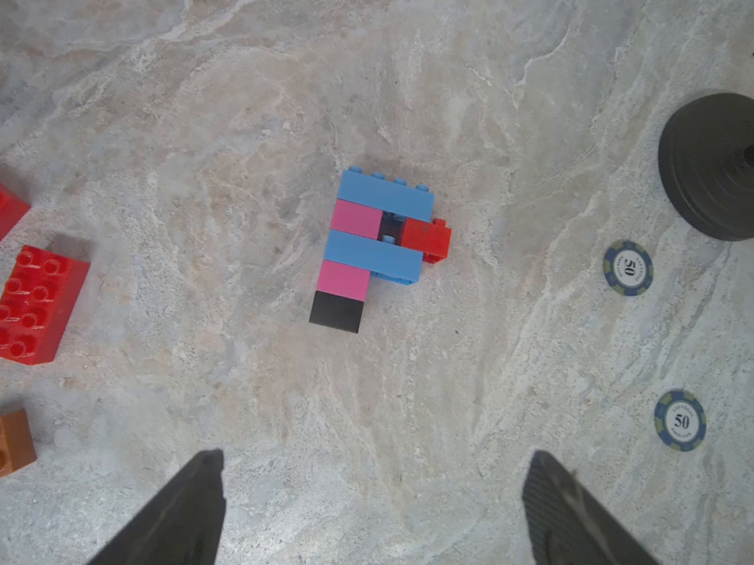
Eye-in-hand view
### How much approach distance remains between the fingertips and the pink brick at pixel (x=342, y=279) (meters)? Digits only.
0.152

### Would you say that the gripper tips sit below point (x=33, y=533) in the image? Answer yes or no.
No.

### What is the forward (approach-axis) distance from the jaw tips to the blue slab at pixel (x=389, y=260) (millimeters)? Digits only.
162

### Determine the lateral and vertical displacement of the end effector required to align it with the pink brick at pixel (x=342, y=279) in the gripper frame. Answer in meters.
left: 0.020, down: 0.042

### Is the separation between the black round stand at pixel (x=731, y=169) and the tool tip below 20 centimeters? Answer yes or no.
No.

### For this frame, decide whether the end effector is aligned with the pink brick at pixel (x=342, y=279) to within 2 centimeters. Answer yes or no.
No.

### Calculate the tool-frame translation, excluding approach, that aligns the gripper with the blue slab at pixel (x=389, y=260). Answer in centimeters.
right: 1.0, down: 3.4

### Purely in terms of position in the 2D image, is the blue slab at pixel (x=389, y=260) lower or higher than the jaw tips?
Higher.

